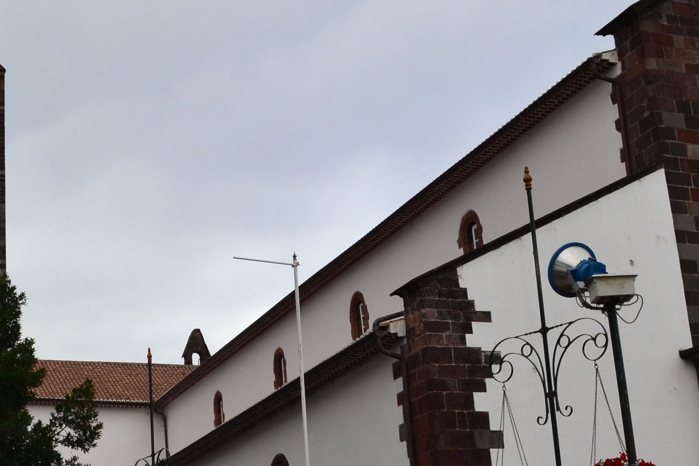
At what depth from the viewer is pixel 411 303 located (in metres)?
17.4

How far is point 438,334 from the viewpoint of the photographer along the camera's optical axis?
17.1 meters

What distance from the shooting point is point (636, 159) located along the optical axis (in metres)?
19.1

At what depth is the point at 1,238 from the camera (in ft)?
145

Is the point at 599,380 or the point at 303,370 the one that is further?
the point at 303,370

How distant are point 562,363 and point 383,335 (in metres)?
2.32

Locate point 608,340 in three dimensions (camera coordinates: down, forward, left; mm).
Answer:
(1397, 17529, -3319)

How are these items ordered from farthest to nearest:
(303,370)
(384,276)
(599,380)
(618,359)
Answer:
1. (384,276)
2. (303,370)
3. (599,380)
4. (618,359)

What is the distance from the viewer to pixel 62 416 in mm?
21726

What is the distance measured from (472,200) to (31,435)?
854cm

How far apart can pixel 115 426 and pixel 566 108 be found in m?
26.5

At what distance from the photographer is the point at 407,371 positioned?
17283 millimetres

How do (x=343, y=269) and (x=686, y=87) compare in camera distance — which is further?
(x=343, y=269)

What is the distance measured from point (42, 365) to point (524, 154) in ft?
59.4

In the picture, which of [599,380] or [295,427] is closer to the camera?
[599,380]

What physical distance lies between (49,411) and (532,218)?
29292 mm

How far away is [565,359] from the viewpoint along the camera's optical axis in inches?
688

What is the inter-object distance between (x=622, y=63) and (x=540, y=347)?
465cm

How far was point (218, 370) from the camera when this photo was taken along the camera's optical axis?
3518cm

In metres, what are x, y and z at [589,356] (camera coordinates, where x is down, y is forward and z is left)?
(1.60, 17.49, -3.07)

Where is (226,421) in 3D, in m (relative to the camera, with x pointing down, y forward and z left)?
(3.85, 26.55, 2.50)

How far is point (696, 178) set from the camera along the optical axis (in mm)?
18772

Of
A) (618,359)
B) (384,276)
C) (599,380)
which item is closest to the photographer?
(618,359)
